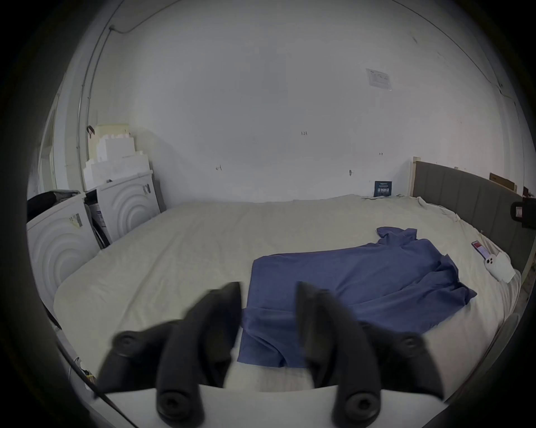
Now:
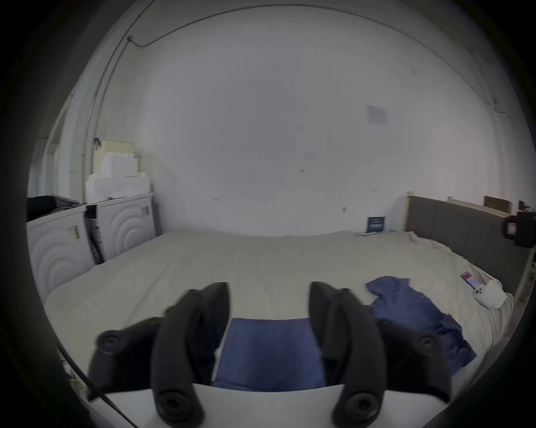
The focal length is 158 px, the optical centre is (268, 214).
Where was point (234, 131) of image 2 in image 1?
[231, 98]
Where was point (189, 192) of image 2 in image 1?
[189, 165]
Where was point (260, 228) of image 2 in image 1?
[265, 193]
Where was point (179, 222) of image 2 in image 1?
[182, 196]
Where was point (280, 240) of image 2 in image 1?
[286, 204]
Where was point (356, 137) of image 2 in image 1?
[360, 99]
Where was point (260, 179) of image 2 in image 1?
[262, 143]
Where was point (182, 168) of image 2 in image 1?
[181, 141]
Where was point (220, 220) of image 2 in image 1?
[224, 189]
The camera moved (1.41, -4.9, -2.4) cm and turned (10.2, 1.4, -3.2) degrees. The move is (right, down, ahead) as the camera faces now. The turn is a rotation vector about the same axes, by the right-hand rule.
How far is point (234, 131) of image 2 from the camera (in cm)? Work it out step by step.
In image 1: (231, 98)
Lens distortion: too large to triangulate
Depth by eye ≈ 107.2 cm
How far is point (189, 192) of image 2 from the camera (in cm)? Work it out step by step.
In image 1: (189, 165)
Lens distortion: too large to triangulate
Depth by eye ≈ 119.7 cm
